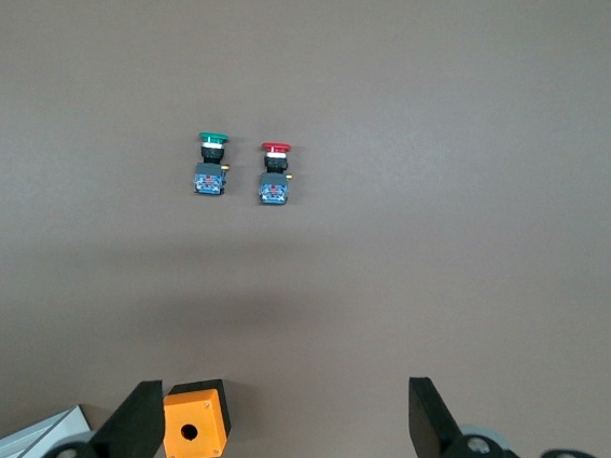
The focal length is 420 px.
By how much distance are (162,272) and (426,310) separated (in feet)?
1.215

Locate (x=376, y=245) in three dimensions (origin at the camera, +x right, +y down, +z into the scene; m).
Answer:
(0.097, 0.022, 0.567)

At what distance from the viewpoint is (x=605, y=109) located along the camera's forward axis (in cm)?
53.9

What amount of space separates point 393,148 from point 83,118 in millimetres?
419

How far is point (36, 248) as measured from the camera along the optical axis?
22.99 inches

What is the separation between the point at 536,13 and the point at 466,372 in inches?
19.24

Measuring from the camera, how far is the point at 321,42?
0.544 meters

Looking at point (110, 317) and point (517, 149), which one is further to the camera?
point (110, 317)

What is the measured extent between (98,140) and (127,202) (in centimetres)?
9.1

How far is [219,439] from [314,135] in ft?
1.367

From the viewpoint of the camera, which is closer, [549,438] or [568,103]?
[568,103]

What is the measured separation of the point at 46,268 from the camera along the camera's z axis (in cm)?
58.6

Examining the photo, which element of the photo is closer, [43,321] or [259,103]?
[259,103]

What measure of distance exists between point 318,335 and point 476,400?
24.5 centimetres

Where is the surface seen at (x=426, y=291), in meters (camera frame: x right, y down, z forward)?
(0.167, 0.086, 0.571)

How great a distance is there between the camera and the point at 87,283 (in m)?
0.586

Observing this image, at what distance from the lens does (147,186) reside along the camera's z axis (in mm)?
571

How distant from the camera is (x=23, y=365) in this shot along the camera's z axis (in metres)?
0.601

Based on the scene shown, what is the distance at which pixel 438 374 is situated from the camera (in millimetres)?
581

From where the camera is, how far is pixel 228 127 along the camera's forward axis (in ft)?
1.836

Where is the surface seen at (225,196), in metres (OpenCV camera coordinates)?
(-0.108, -0.044, 0.568)
